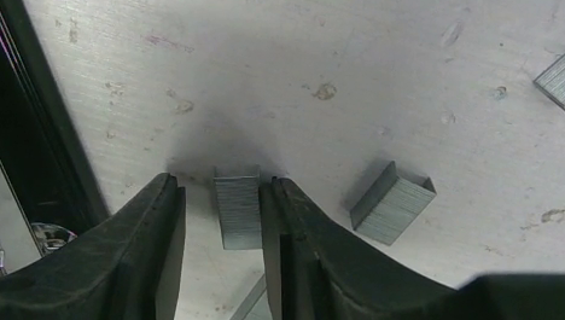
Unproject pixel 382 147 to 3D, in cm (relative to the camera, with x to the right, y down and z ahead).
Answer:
(2.6, -0.3, 14.4)

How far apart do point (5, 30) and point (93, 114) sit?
3.1 cm

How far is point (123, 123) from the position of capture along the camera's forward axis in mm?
138

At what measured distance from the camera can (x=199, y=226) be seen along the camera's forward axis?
159mm

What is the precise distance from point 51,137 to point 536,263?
147mm

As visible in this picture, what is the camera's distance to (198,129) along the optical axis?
0.140 meters

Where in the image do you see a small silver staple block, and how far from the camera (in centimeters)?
(237, 210), 15.4 centimeters

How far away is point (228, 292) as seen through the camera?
17.6 centimetres

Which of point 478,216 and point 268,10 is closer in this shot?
point 268,10

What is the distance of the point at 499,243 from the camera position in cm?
16.4

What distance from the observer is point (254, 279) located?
6.80 inches

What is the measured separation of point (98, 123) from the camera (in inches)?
5.44

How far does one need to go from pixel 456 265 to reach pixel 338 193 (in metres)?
0.047

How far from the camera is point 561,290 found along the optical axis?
0.035 meters

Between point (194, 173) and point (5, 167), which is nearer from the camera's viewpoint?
point (5, 167)

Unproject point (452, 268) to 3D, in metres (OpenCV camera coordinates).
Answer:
(0.052, 0.033, 0.170)

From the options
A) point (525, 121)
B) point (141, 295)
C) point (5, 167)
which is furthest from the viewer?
point (525, 121)

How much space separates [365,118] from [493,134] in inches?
1.33
